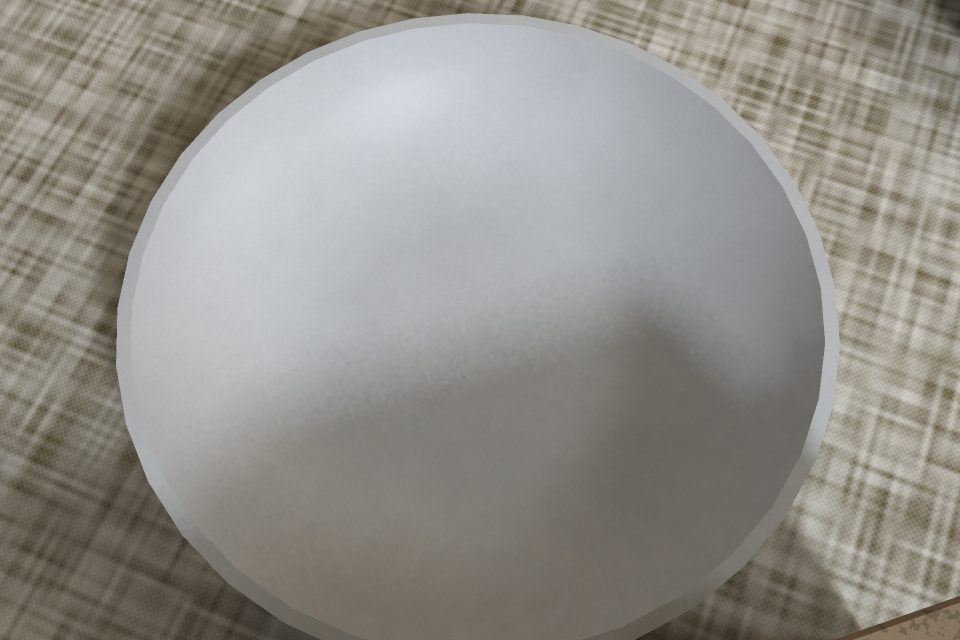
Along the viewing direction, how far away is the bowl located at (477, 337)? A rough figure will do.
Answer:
25 centimetres.
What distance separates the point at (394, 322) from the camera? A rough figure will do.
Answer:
25 centimetres.
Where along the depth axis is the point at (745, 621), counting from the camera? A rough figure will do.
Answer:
23 centimetres.
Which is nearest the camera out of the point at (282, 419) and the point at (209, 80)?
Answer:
The point at (282, 419).
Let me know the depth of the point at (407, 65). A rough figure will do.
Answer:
26 centimetres.
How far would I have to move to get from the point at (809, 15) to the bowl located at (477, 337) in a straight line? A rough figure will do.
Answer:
13 centimetres.
